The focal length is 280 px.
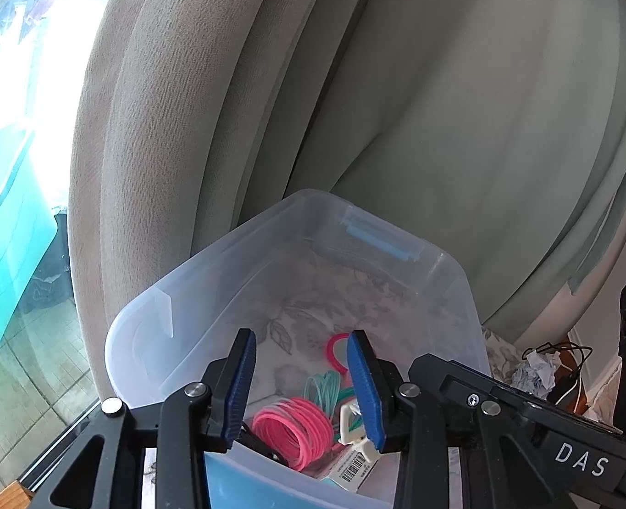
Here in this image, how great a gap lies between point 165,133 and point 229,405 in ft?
0.443

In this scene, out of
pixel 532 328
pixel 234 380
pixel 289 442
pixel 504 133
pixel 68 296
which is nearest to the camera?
pixel 234 380

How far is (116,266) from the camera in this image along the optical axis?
0.156 m

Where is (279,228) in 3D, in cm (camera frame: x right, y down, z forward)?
(-3.2, -2.5, 26.4)

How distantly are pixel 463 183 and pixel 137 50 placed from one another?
0.437m

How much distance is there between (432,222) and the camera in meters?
0.436

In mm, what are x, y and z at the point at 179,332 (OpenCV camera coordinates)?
(-77, 45, 146)

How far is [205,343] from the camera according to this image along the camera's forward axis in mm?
177

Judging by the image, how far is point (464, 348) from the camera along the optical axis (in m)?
0.195

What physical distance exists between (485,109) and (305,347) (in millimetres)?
419

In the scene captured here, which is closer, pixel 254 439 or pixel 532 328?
pixel 254 439

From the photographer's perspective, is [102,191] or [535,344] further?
[535,344]

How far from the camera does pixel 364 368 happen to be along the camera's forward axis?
0.290ft

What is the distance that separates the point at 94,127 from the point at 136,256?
8.7cm

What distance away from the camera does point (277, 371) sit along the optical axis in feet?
0.959

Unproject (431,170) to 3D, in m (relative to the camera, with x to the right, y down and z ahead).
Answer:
(0.182, -0.130, 0.393)

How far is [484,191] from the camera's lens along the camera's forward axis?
0.396 meters

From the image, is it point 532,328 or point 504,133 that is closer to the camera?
point 504,133

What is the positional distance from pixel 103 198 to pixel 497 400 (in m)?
0.224

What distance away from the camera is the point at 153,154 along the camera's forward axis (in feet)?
0.426

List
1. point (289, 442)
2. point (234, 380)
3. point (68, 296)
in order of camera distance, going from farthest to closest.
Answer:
point (68, 296) > point (289, 442) > point (234, 380)

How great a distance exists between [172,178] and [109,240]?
0.194 feet

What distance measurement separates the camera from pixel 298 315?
15.02 inches
